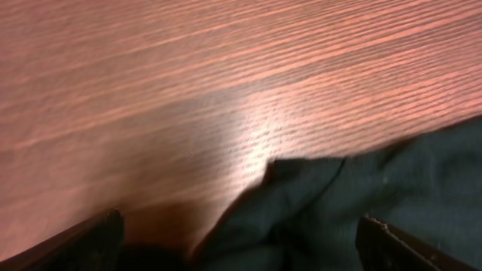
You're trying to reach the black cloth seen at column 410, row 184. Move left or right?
right
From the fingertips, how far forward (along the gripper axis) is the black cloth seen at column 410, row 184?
0.071 metres
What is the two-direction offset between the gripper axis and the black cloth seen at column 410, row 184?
right by 0.122 metres, then down by 0.035 metres
